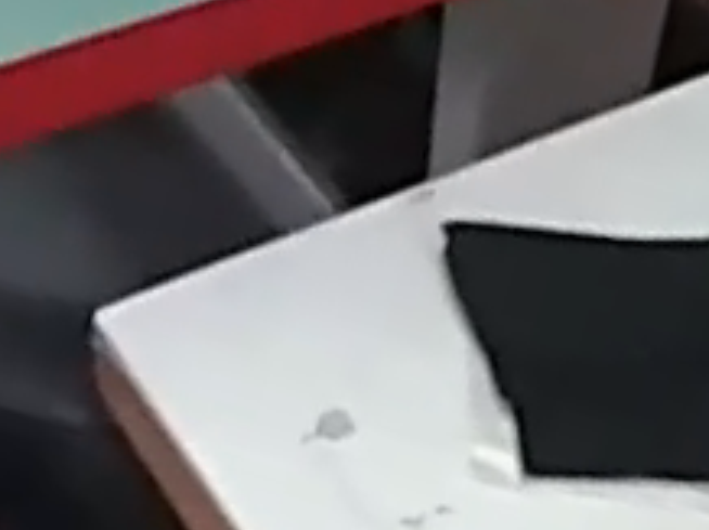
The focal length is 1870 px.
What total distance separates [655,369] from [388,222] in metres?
0.105

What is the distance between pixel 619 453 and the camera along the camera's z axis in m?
0.557

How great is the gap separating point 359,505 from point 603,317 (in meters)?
0.103

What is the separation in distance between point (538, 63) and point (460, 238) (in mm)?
310

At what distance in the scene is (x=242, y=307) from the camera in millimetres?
598

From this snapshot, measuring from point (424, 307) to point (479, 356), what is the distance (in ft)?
0.085

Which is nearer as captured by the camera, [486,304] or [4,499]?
[486,304]

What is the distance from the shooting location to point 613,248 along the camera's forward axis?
0.601 metres

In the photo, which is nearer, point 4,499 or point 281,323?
point 281,323

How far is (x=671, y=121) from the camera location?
664 millimetres

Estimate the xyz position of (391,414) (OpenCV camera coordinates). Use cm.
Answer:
(1.1, 4.6, 57.0)

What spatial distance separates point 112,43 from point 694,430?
0.260 meters

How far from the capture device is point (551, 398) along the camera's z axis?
1.868 feet

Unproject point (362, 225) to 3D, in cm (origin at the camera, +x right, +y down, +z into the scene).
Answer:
(0.3, -1.3, 62.1)

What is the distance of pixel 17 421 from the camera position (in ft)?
2.067

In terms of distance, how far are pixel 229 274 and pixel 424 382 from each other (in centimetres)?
7.6

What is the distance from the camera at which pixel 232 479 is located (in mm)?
550

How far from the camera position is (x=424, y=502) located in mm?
548

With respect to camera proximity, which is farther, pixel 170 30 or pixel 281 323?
pixel 170 30

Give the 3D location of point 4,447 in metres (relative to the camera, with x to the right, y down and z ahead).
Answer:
(-0.120, 0.063, 0.646)

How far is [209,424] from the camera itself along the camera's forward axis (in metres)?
0.564
